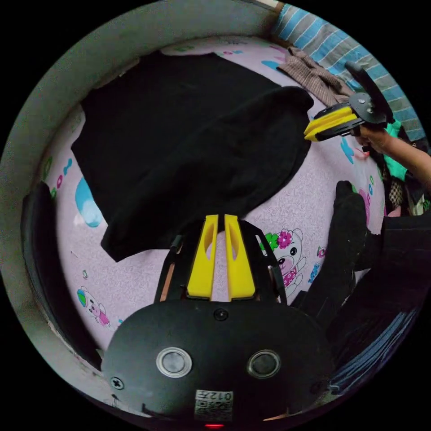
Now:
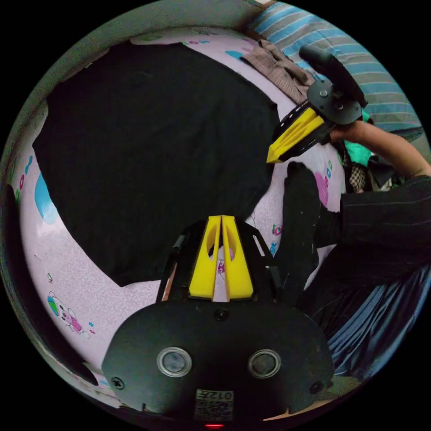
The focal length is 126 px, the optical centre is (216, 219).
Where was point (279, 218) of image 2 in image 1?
[323, 240]
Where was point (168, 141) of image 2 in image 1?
[222, 158]
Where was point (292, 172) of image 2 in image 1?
[342, 194]
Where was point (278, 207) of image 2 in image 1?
[324, 229]
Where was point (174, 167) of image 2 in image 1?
[229, 187]
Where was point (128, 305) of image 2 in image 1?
hidden
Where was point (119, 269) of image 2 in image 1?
hidden
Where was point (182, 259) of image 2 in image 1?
on the gripper
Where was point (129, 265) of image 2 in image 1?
hidden
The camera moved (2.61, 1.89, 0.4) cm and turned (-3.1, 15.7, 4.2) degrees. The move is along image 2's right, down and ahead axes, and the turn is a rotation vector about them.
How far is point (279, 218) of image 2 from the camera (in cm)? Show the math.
Same point in image 1: (323, 240)
Lens distortion: too large to triangulate
Depth ≈ 23.6 cm
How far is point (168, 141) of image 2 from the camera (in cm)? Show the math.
Same point in image 1: (222, 158)
Lens distortion: too large to triangulate
Depth ≈ 16.0 cm
